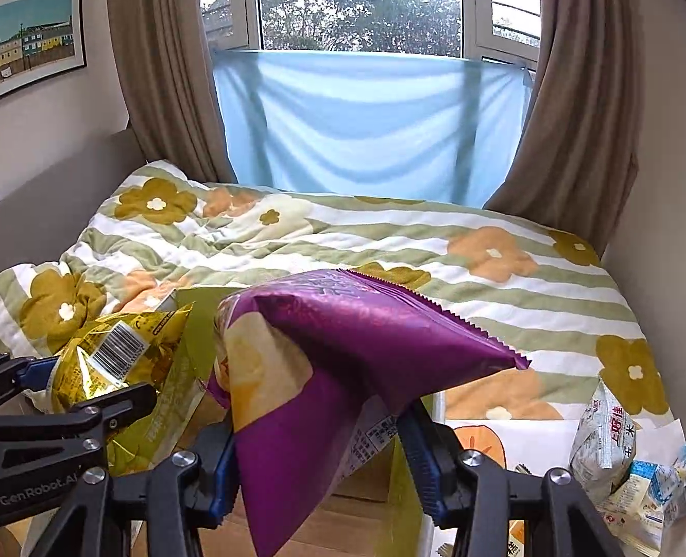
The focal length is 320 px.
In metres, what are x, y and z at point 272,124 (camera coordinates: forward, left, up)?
(1.205, 0.286, 0.663)

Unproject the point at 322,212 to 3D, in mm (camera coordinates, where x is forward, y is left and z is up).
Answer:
(955, 62, 204)

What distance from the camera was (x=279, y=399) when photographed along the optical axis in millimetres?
86

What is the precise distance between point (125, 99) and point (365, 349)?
4.909 ft

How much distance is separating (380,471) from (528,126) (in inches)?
45.30

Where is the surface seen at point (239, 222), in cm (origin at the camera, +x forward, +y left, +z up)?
(92.9, 31.6, 18.0)

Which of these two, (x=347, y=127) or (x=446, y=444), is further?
(x=347, y=127)

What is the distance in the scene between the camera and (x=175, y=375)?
0.257 m

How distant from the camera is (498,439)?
25.8 cm

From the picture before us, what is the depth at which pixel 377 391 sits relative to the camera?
3.77 inches

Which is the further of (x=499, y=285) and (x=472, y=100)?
(x=472, y=100)

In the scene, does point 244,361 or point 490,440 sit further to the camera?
point 490,440

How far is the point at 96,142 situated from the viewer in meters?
0.878

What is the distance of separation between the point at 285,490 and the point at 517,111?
136.8cm

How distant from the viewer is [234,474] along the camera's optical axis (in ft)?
0.244

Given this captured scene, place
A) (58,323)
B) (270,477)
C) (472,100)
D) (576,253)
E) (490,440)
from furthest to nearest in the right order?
(472,100) → (576,253) → (58,323) → (490,440) → (270,477)

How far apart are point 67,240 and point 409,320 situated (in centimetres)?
117.2

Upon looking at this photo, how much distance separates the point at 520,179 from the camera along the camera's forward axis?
3.279ft

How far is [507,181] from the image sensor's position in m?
1.015

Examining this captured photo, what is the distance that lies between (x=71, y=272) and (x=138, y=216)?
0.928 ft

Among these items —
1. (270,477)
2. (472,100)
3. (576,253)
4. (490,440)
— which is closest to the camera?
(270,477)

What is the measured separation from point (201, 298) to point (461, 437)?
0.279 meters

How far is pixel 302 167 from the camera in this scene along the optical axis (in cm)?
129.9
